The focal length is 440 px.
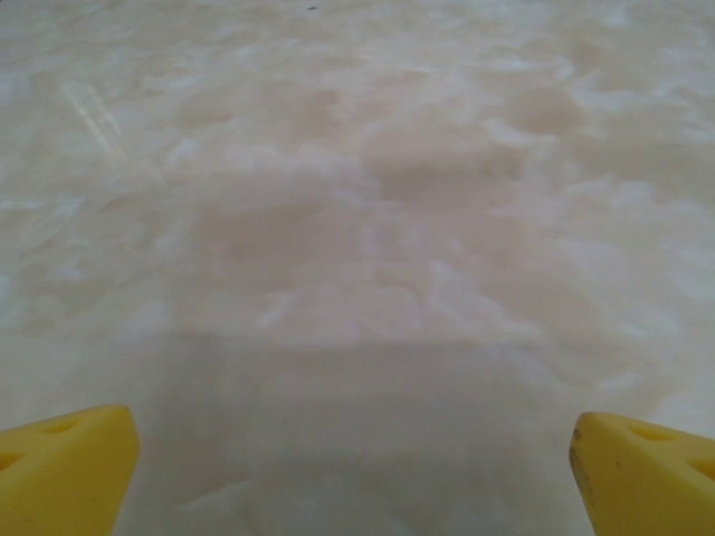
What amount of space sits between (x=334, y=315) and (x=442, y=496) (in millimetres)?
68

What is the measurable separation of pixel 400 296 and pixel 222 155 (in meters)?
0.115

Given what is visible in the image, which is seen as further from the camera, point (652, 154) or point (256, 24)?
point (256, 24)

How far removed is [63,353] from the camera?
0.527ft

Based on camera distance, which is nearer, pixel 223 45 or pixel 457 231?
pixel 457 231

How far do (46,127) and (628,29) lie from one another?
32.9 centimetres

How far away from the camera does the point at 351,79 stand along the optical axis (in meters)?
0.239

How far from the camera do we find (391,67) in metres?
0.242

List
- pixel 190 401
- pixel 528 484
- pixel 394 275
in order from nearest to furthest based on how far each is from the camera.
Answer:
pixel 528 484
pixel 190 401
pixel 394 275

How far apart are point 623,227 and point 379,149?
10.9 cm

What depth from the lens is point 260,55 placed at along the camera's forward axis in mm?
258

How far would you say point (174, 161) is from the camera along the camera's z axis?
213 mm

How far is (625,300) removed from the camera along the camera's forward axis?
6.17 inches

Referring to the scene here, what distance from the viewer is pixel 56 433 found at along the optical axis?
78 mm

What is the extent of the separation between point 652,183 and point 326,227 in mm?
140

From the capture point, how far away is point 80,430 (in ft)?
0.257

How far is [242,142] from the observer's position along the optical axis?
217 mm

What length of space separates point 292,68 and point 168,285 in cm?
14.8

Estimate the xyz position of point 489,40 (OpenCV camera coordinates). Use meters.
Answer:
(0.080, -0.133, 0.251)

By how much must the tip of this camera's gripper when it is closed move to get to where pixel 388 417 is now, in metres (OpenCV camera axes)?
(0.011, 0.012, 0.047)

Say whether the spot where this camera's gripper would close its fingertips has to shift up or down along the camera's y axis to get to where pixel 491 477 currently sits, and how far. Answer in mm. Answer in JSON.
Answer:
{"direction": "down", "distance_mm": 26}

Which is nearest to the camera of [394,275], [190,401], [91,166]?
[190,401]

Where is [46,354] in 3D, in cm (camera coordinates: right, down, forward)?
(-11.2, 3.1, 16.1)

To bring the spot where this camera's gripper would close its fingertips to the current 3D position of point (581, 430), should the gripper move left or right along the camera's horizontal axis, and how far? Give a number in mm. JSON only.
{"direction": "right", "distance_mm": 47}

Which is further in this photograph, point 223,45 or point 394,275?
point 223,45

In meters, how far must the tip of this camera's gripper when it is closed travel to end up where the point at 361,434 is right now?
0.047

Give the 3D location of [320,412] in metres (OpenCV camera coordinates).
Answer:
(-0.010, 0.046, 0.143)
